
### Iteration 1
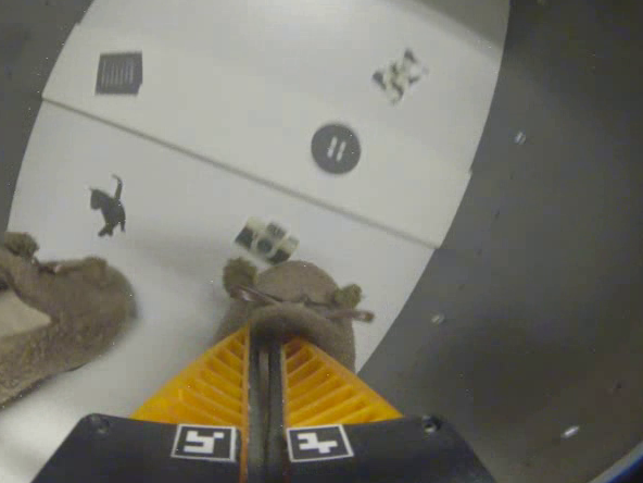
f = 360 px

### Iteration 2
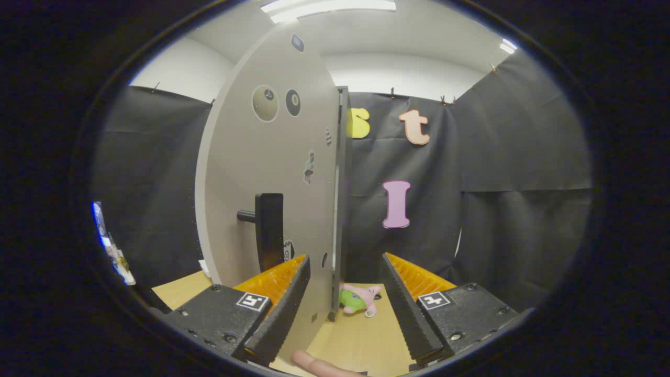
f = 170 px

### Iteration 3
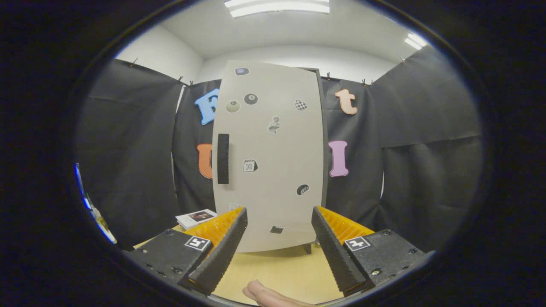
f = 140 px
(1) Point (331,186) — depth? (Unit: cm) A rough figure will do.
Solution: Roughly 93 cm.
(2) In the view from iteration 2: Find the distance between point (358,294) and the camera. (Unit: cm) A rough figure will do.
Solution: I'd estimate 54 cm.
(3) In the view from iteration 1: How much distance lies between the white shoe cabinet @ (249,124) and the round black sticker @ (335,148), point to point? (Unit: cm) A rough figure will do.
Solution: Straight line: 6 cm.
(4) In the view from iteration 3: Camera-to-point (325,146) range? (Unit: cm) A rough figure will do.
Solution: I'd say 41 cm.
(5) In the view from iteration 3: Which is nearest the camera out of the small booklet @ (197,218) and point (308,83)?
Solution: Looks like point (308,83).
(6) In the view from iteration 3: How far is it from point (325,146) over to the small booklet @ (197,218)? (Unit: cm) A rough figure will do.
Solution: Roughly 77 cm.
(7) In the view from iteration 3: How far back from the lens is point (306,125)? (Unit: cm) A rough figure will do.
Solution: The camera is 39 cm from point (306,125).
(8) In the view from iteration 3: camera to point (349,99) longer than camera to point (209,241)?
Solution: Yes.
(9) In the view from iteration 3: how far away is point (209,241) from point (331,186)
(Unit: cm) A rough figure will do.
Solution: Approximately 98 cm.
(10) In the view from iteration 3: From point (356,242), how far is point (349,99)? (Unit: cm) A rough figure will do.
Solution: Straight line: 118 cm.
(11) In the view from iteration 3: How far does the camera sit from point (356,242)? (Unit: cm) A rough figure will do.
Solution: Roughly 7 cm from the viewpoint.
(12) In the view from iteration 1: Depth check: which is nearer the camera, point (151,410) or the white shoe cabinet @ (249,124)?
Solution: Point (151,410), by the look of it.
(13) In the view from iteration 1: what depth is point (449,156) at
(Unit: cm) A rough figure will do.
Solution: Estimated at 26 cm.
